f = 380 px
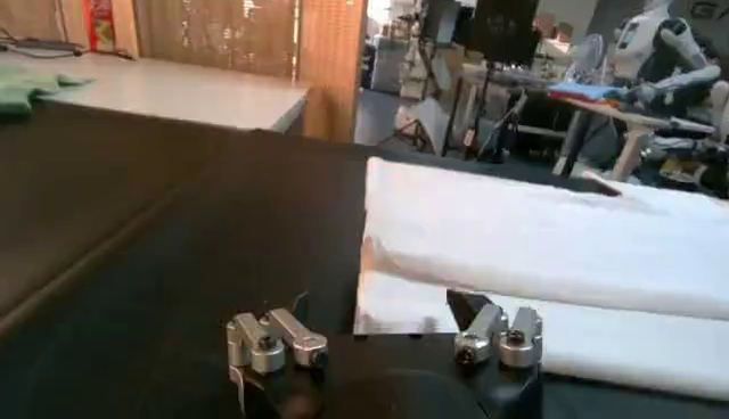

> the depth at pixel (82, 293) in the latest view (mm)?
237
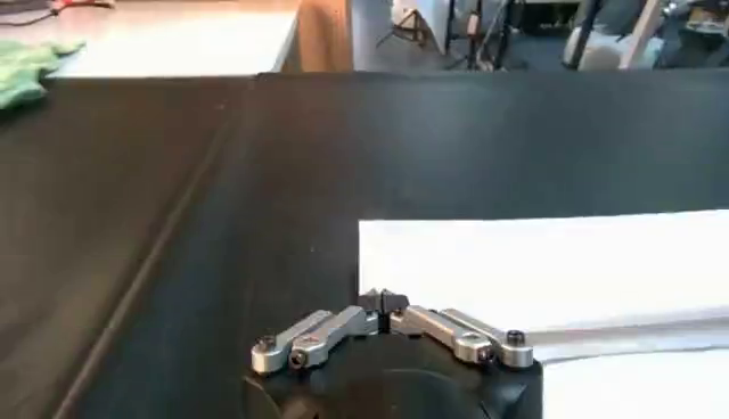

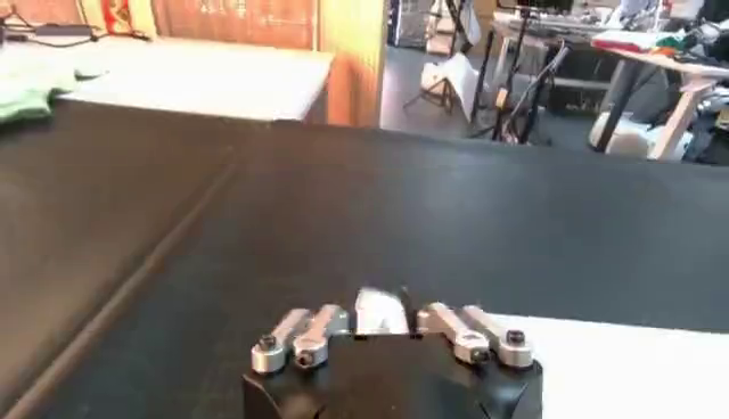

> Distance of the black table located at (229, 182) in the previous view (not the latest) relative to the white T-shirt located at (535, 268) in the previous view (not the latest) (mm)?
291
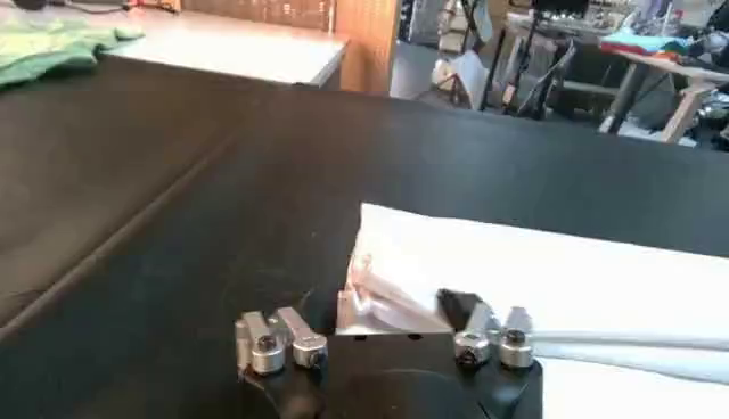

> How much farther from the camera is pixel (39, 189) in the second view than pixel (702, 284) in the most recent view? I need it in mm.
109
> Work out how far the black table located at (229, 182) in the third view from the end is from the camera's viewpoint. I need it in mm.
380
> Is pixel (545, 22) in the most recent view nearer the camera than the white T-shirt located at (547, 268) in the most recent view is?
no
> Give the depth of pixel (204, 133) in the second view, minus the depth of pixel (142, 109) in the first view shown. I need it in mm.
-174
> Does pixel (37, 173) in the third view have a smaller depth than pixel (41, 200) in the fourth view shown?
no
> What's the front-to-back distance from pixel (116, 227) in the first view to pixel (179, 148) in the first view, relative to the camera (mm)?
176
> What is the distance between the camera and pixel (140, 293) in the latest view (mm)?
228
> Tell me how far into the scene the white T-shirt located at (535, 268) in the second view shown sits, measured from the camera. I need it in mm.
277
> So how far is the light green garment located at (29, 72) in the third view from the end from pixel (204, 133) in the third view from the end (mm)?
385
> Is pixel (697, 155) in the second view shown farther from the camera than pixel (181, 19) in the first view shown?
no
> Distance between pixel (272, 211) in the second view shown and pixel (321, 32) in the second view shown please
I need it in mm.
896
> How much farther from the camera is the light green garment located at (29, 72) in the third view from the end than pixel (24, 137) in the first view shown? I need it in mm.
139
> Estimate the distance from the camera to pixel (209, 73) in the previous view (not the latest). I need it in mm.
793
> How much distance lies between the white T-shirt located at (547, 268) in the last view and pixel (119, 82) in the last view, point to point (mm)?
607
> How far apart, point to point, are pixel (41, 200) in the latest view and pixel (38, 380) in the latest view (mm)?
175
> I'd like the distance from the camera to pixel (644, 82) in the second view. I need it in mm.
534
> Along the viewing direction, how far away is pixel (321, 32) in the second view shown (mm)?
1079
